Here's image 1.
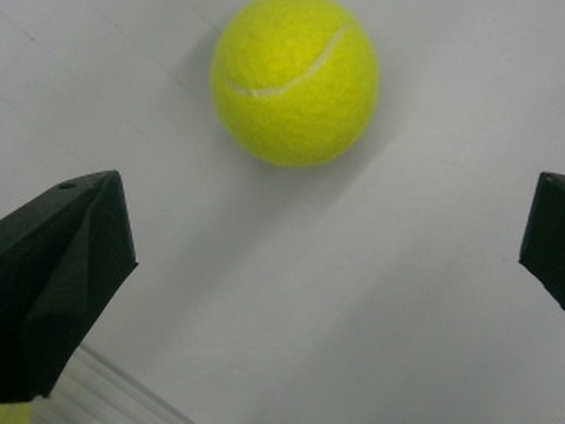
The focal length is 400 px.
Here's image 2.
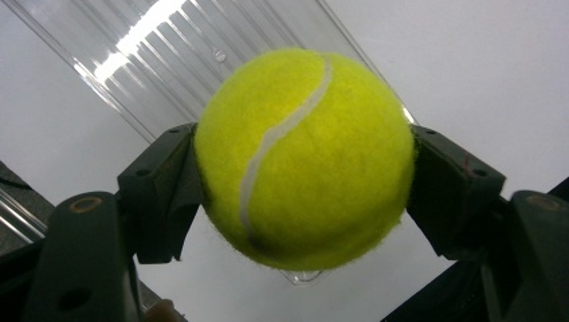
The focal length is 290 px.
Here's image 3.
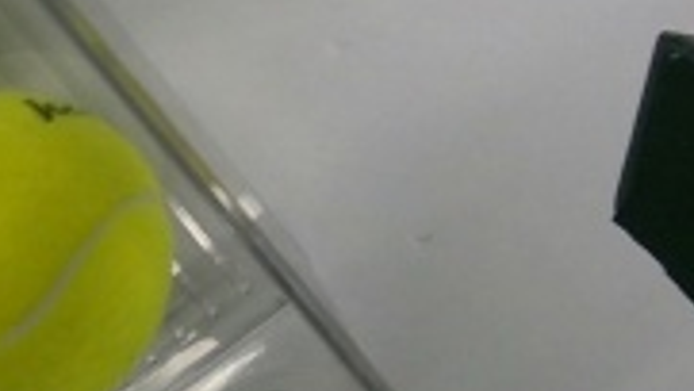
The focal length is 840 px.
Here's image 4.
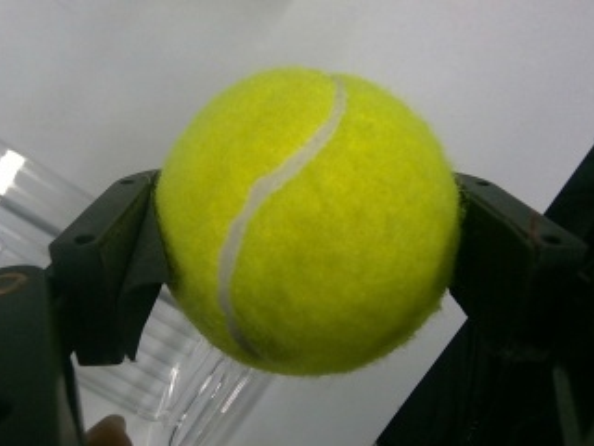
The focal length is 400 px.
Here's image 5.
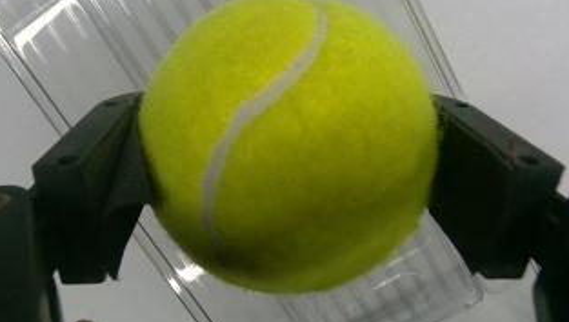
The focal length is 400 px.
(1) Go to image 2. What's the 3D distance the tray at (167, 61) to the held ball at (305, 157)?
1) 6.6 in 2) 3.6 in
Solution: 1
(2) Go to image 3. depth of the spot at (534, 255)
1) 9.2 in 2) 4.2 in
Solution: 1
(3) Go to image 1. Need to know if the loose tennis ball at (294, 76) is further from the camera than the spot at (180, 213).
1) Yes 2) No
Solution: 2
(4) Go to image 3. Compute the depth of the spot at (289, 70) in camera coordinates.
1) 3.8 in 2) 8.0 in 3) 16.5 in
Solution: 2
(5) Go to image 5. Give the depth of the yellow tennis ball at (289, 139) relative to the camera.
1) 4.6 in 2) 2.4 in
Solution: 2
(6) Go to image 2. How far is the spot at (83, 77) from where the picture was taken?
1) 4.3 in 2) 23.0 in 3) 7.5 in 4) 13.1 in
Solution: 3
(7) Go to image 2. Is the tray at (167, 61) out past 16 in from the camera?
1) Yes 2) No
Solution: 2
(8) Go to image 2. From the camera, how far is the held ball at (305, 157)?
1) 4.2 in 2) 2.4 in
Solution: 2
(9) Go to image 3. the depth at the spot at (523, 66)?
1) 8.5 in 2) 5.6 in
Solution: 1
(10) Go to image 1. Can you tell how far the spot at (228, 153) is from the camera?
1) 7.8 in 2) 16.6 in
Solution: 1
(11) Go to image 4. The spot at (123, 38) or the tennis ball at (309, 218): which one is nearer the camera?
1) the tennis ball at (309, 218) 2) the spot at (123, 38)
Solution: 1
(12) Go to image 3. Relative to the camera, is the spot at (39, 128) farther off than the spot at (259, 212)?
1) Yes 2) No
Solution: 2
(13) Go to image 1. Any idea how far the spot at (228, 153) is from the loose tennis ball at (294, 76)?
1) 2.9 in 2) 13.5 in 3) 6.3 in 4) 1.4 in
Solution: 1
